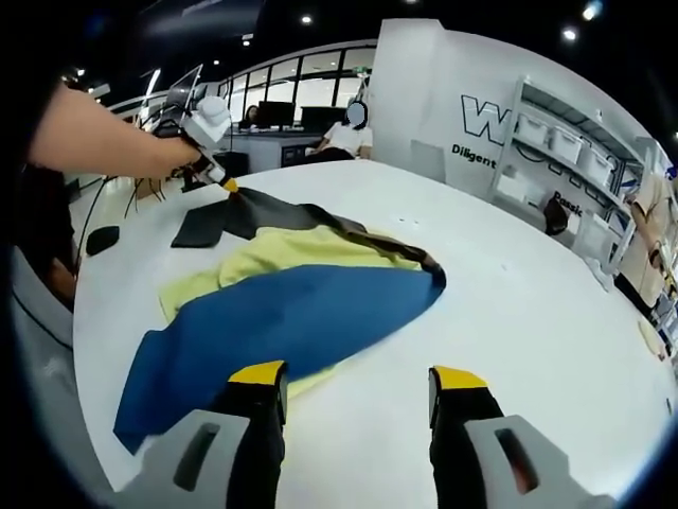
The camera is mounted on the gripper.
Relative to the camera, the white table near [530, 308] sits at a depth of 26.9 cm.
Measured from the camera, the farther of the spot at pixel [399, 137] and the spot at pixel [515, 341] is the spot at pixel [399, 137].
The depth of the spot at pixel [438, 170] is 181.6 cm.
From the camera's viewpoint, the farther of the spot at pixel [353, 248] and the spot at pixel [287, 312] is the spot at pixel [353, 248].
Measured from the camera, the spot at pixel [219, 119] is 23.8 cm away.
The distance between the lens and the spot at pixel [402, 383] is 16.6 cm.
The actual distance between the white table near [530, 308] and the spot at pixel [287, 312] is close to 34.9 cm.
